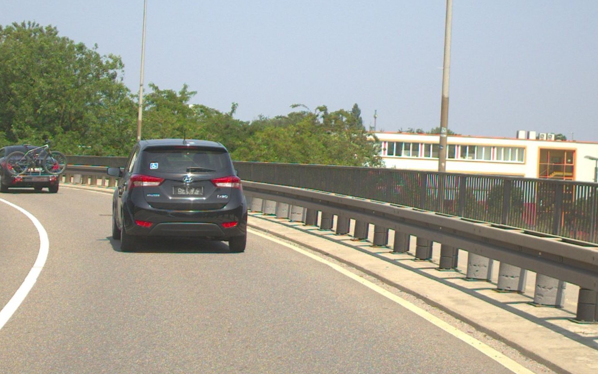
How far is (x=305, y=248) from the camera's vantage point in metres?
22.5

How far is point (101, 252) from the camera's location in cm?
2127

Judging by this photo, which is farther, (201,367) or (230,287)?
(230,287)

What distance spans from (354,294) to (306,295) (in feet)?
1.73

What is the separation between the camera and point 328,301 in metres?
15.2

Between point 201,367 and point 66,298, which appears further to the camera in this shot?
point 66,298

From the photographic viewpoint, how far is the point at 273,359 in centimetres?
1094

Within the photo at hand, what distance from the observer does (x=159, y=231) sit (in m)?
20.4

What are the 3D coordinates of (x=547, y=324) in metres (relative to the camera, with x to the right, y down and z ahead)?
(2.05, 1.13, 12.68)

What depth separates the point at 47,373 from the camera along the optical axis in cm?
1034

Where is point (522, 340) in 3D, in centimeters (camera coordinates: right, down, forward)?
(171, 116, 1175)

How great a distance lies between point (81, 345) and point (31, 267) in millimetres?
7134

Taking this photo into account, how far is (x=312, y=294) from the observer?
16.1 m

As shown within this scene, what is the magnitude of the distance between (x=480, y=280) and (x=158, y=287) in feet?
11.3

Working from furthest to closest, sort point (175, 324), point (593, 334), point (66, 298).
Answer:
point (66, 298) > point (175, 324) > point (593, 334)

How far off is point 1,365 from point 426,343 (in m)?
3.36

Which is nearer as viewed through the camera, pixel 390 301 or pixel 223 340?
pixel 223 340

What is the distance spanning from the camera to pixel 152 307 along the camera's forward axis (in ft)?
47.5

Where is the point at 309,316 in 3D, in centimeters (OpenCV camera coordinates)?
(10, 116, 1390)

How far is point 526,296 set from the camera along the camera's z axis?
48.9ft

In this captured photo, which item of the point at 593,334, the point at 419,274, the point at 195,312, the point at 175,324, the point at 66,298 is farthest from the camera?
the point at 419,274

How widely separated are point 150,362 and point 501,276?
254 inches

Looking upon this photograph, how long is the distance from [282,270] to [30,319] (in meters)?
5.83
